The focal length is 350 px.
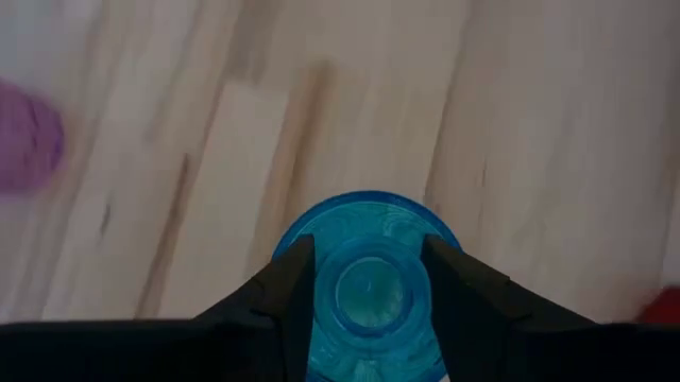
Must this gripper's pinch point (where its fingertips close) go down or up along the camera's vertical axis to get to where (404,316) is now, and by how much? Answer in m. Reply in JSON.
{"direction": "down", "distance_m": 0.023}

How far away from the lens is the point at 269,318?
5.8 centimetres

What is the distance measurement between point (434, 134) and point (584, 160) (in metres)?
0.09

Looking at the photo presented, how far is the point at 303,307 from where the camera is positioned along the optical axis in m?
0.08

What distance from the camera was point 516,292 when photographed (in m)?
0.07

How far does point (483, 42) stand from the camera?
0.21 metres

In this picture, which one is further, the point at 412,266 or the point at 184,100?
the point at 184,100

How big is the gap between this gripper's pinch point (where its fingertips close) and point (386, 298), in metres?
0.02

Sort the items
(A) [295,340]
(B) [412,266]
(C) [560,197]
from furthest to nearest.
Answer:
(C) [560,197], (B) [412,266], (A) [295,340]

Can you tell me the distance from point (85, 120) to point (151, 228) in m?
0.08

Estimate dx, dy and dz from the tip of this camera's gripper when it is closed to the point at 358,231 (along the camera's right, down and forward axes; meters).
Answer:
(-0.004, -0.006, 0.013)

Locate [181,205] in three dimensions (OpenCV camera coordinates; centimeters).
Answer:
(-9.9, 0.7, 21.1)

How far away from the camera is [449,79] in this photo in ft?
0.69

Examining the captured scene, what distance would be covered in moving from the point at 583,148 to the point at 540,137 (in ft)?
0.09

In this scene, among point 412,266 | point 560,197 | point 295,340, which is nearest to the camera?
point 295,340

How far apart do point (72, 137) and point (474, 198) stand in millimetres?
255

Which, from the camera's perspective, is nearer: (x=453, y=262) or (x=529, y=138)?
(x=453, y=262)

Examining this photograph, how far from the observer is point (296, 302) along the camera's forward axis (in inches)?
2.82

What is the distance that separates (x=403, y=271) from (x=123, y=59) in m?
0.22

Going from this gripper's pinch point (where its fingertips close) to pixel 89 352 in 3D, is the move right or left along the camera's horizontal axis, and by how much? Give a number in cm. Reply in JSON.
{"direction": "left", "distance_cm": 3.6}

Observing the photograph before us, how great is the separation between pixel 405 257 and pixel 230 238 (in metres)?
0.12

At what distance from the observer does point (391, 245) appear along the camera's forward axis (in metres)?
0.12

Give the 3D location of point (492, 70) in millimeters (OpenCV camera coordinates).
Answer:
(93, -77, 211)

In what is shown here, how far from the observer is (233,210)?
8.26 inches

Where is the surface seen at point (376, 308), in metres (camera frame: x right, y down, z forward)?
(0.012, 0.039, 0.119)

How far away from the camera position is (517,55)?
21.1 centimetres
